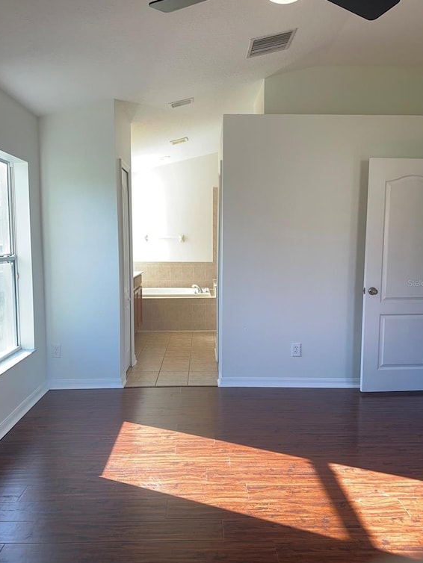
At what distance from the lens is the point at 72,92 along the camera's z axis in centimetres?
334

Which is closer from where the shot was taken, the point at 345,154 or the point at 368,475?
the point at 368,475

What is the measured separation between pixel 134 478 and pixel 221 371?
5.55 ft

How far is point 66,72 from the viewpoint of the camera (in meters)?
2.92

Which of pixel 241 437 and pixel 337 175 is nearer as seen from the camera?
pixel 241 437

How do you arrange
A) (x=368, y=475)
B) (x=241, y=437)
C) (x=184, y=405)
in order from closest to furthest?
(x=368, y=475), (x=241, y=437), (x=184, y=405)

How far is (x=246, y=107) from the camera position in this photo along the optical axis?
5.03 meters

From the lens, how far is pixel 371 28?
3.34m

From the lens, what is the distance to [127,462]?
2723 millimetres

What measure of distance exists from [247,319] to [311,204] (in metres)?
1.24

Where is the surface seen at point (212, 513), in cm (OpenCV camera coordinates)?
(1, 123, 223)

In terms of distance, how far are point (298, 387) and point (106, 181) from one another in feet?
8.72

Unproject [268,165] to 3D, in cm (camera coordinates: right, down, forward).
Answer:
(53, -107, 389)

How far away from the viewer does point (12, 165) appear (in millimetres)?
3484

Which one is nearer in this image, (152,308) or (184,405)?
(184,405)

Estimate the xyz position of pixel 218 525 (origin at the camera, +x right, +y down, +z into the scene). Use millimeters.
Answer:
(36, 1242, 2134)

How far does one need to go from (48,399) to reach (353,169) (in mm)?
3482

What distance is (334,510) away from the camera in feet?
7.43

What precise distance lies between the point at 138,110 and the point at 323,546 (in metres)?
3.89

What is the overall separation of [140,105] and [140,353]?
2.86m

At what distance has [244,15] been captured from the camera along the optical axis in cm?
271

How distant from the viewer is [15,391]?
3.29m

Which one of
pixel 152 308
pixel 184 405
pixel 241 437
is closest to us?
pixel 241 437
